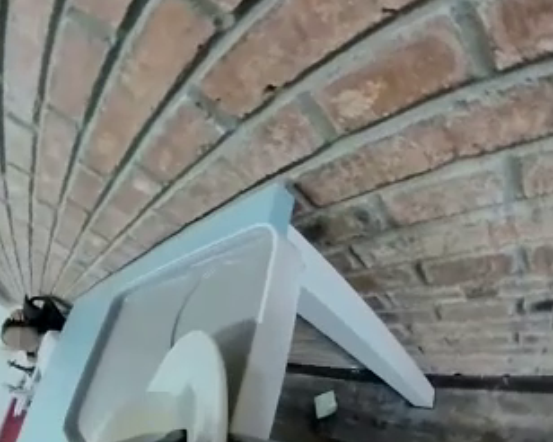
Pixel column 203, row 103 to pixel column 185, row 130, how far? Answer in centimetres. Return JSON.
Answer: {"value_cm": 3.7}
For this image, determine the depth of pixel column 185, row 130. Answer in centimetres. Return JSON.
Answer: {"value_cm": 25.5}
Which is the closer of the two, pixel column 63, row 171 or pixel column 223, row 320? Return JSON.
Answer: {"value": "pixel column 223, row 320"}
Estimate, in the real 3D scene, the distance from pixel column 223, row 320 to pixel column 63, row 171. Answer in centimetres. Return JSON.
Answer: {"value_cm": 34.2}
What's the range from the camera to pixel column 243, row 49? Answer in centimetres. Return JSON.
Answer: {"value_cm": 19.2}
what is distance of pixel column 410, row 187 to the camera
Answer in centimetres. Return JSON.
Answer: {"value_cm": 25.6}
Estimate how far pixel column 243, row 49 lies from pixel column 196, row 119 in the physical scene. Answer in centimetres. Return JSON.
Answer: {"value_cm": 7.8}
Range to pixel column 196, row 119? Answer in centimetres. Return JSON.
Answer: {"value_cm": 24.4}
